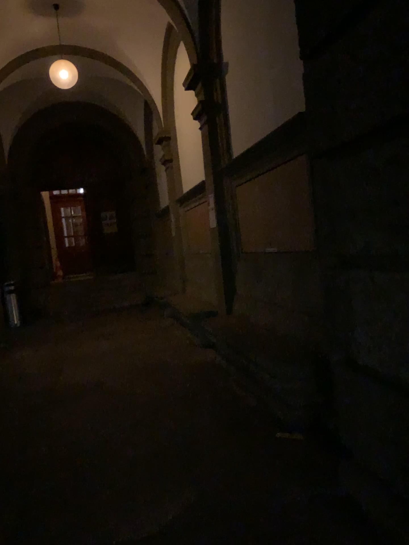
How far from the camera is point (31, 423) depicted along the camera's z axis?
3914 millimetres

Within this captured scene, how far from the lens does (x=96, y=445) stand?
3357 mm

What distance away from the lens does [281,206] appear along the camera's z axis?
408 cm

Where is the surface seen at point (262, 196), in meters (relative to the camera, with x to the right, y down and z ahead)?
(0.57, -0.69, 4.46)

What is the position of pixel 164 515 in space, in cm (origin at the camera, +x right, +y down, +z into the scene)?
(-21, 131, 240)

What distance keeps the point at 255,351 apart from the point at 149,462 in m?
1.52

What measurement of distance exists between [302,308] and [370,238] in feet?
6.00

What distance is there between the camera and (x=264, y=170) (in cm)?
435

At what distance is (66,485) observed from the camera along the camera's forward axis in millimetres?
2811

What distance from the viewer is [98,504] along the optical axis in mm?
2561

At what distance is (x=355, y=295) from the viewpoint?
213cm

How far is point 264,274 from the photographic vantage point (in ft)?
14.9

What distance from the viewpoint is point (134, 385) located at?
4.70 metres

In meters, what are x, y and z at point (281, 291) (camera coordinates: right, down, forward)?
(0.72, 0.23, 4.22)
